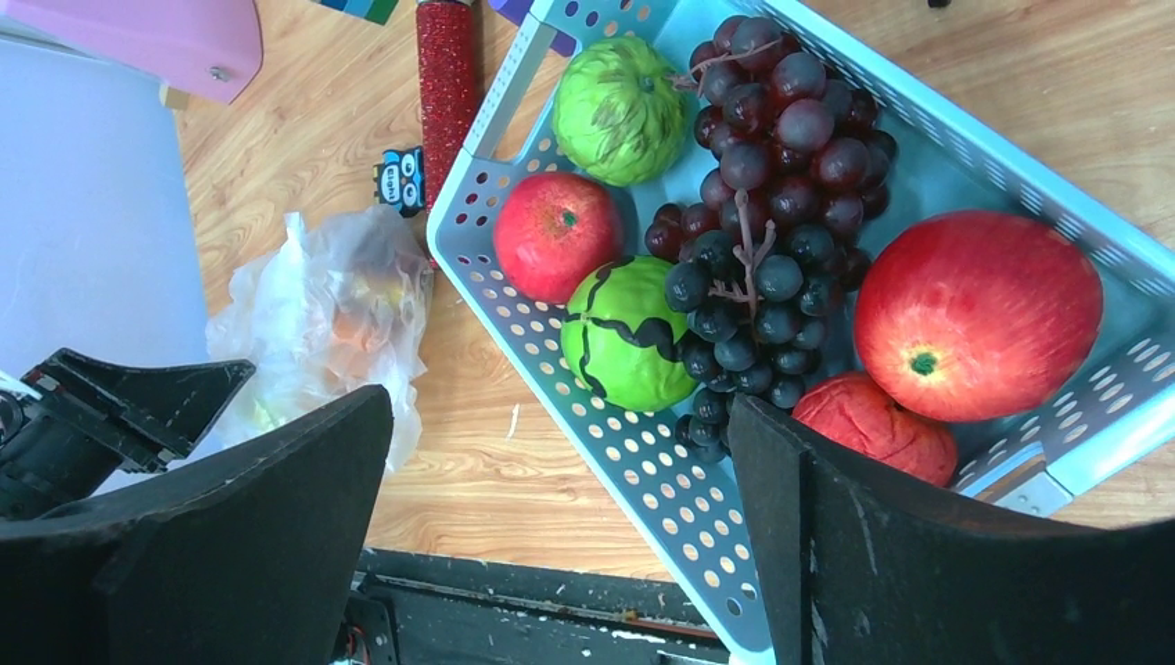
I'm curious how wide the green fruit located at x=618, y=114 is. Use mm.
The green fruit located at x=618, y=114 has a width of 70 millimeters.
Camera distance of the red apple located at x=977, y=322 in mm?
Measured from the camera, the red apple located at x=977, y=322 is 195 millimeters away.
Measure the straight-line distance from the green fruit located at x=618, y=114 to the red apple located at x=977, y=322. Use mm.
The green fruit located at x=618, y=114 and the red apple located at x=977, y=322 are 174 millimeters apart.
